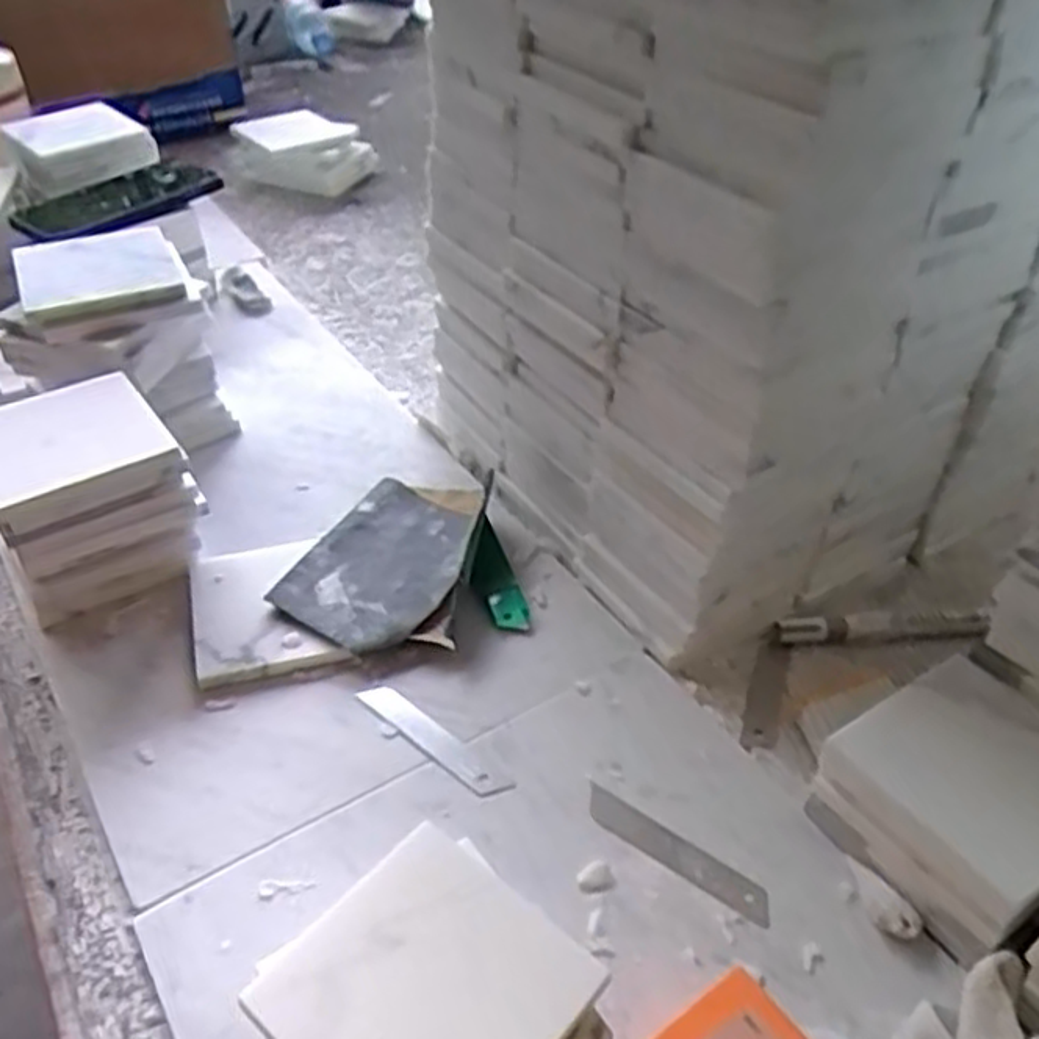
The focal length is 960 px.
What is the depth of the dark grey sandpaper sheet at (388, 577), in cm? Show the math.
Endpoints: (328, 641), (481, 488)
Physical size ≈ 13.8 cm
Size in pixels = √((481 − 328)² + (641 − 488)²) = 216 px
Depth = focal length × physical size ÷ size in pixels = 960 × 13.8 ÷ 216 = 61.3 cm
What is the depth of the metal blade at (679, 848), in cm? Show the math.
Endpoints: (589, 798), (768, 912)
Physical size ≈ 10.4 cm
Size in pixels = √((768 − 589)² + (912 − 798)²) = 212 px
Depth = focal length × physical size ÷ size in pixels = 960 × 10.4 ÷ 212 = 47.1 cm
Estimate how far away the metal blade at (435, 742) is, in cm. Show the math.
Endpoints: (368, 689), (500, 792)
Physical size ≈ 9.1 cm
Size in pixels = √((500 − 368)² + (792 − 689)²) = 167 px
Depth = focal length × physical size ÷ size in pixels = 960 × 9.1 ÷ 167 = 52.3 cm
